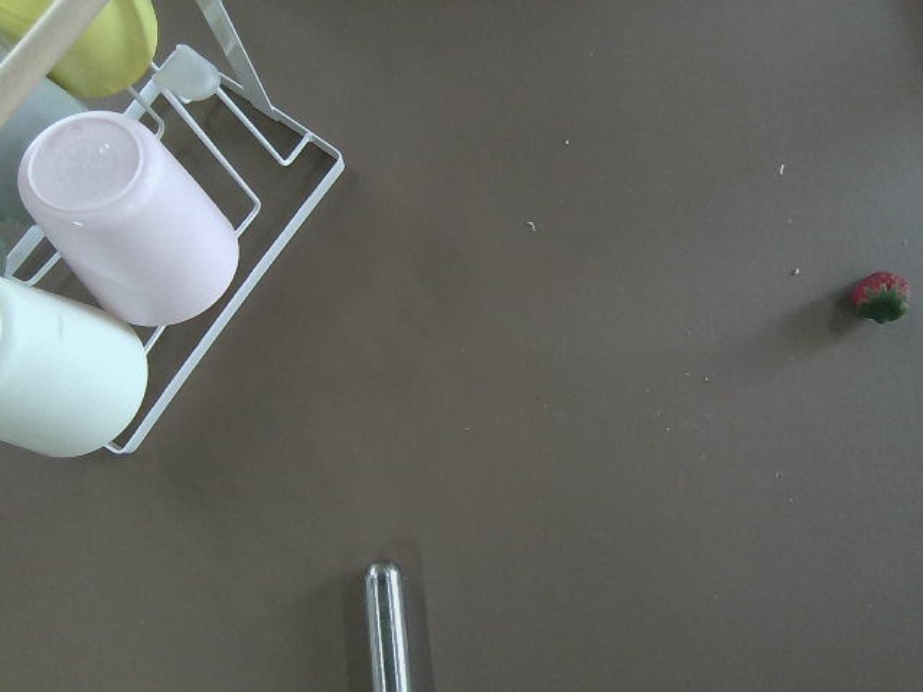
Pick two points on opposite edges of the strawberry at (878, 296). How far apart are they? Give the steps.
Real size ≈ 3.3 cm
Opposite edges: (878, 271), (878, 323)
Size in the image = 323 − 271 = 52 px
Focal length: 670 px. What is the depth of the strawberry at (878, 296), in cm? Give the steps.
Distance from the camera = focal length × real size / size in the image = 670 × 3.3 / 52 = 42.5 cm
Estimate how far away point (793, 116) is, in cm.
45.8
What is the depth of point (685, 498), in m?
0.416
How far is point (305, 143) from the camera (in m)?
0.432
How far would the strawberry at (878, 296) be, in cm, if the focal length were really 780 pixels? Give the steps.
Distance from the camera = focal length × real size / size in the image = 780 × 3.3 / 52 = 49.5 cm
